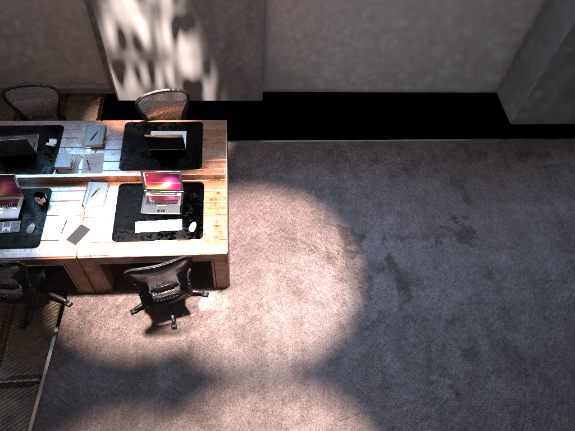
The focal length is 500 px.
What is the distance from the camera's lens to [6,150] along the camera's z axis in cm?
504

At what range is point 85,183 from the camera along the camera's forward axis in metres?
5.01

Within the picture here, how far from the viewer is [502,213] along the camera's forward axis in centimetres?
609

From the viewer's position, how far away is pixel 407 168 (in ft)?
21.0

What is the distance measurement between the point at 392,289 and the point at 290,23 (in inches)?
136

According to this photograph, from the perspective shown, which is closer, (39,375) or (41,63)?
(39,375)

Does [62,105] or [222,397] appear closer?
[222,397]

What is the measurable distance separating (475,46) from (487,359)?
4.08 m

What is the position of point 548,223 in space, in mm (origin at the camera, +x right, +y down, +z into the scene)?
(3168, 92, 6048)

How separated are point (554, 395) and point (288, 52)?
16.3ft

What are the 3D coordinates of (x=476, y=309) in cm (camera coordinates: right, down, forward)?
(203, 101, 534)

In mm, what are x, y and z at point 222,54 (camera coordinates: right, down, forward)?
(-797, -1959, 6064)

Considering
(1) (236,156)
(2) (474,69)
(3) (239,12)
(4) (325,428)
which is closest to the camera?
(4) (325,428)

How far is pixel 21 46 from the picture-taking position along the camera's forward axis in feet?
20.2

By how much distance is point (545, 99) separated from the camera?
6.65 m

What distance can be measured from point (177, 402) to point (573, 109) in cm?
631

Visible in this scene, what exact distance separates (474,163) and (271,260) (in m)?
3.06

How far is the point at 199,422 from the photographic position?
4514mm

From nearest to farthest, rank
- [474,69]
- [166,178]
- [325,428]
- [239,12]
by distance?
[325,428]
[166,178]
[239,12]
[474,69]

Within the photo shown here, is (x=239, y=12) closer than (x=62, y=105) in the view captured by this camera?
Yes

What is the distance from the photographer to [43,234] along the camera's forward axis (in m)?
4.65

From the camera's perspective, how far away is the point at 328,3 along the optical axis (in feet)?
19.5

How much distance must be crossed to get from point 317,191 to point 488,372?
8.91 ft
